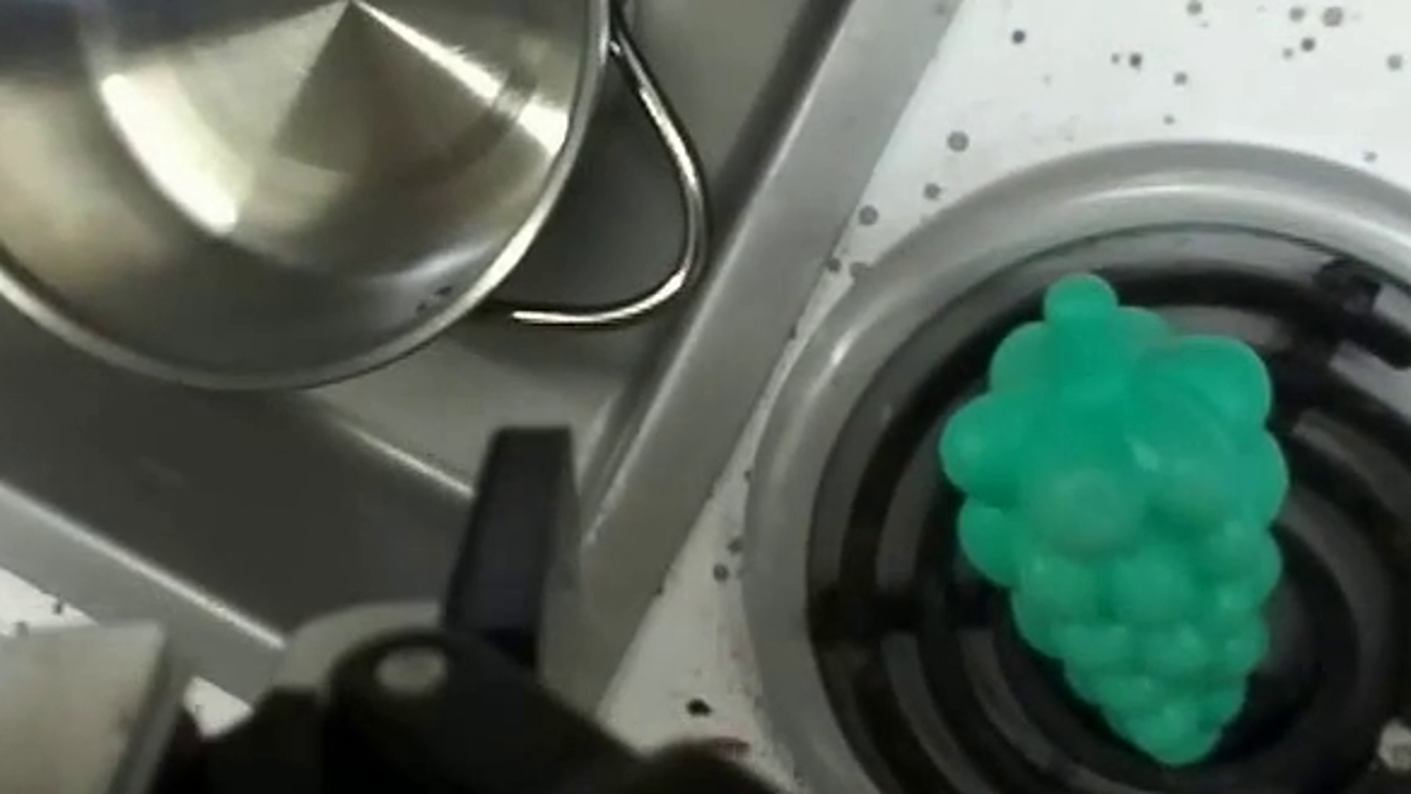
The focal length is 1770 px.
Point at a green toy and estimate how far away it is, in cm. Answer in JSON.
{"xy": [1113, 464], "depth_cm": 21.9}
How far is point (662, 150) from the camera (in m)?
0.306
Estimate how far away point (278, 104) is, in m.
0.349
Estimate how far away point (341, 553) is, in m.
0.325
